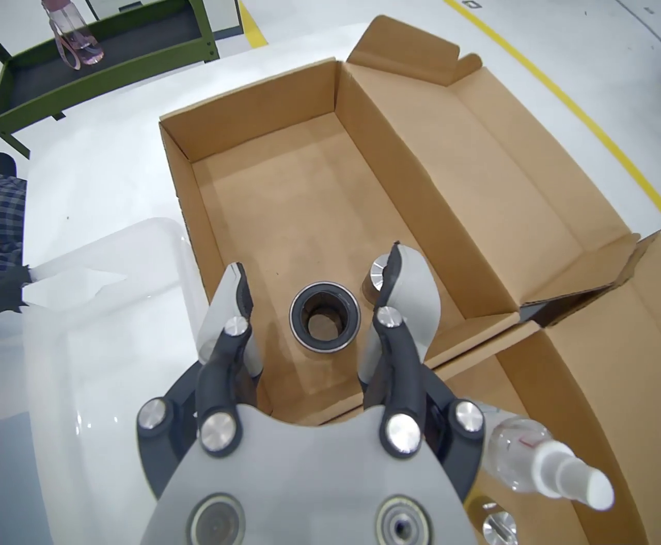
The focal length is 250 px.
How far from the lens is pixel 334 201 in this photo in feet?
0.938

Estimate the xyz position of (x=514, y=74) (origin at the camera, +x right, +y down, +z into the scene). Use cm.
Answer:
(109.3, -105.8, 126.2)

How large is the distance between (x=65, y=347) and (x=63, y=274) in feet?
0.413

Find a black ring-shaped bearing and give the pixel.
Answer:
[323, 320]

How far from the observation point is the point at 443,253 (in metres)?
0.233

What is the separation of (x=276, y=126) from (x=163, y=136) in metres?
0.132

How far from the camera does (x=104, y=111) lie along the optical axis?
35.4 cm

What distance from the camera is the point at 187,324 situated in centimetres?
25.0

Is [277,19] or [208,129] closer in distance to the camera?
[208,129]

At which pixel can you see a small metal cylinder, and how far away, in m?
(375, 276), 0.206 m

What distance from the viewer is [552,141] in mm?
303

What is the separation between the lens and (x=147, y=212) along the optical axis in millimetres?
295

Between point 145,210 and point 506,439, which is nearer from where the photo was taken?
point 506,439

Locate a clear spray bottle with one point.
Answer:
(536, 464)

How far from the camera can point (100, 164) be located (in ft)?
1.060

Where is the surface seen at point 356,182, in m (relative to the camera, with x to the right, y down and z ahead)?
(0.041, -0.096, 0.293)

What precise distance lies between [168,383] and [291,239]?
0.188 metres

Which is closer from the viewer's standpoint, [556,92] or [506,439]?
[506,439]

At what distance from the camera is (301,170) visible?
0.985 feet

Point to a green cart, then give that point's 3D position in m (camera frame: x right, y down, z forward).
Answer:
[103,57], at (-0.664, -0.630, 0.682)

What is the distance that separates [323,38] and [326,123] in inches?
7.83
